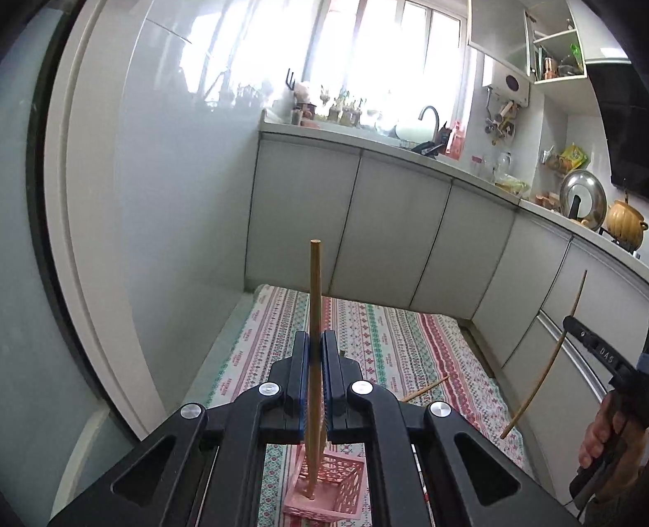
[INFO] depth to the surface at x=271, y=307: 0.61 m
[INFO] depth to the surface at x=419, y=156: 0.90 m
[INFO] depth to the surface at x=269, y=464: 0.26 m
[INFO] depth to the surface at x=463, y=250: 1.06 m
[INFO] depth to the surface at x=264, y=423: 0.07 m
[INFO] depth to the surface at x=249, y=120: 0.75 m
